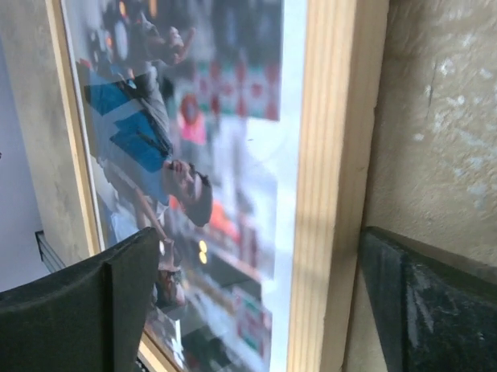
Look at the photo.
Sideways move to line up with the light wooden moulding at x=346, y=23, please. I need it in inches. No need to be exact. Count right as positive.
1
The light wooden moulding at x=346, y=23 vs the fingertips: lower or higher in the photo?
higher
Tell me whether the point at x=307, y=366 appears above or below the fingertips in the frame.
below
